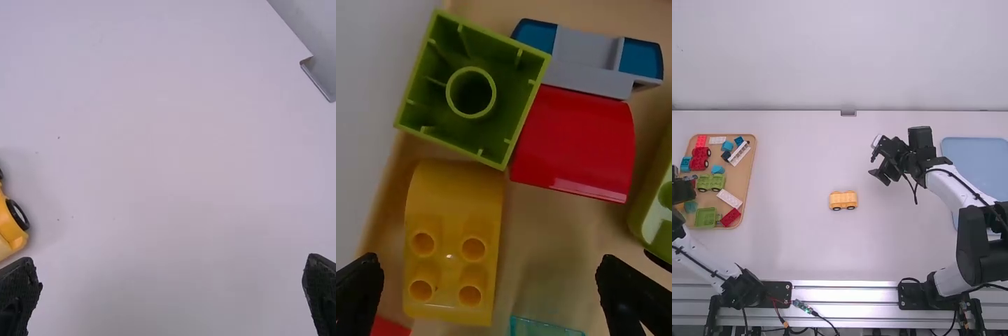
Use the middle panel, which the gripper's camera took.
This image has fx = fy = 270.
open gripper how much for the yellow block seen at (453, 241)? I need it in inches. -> ~1.2 in
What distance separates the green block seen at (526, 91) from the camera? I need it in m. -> ~0.071 m
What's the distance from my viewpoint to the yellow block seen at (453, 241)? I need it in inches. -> ~3.6 in
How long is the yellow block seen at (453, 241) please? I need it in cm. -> ~5.7 cm
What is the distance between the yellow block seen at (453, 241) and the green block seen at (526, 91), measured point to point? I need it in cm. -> ~5.3 cm
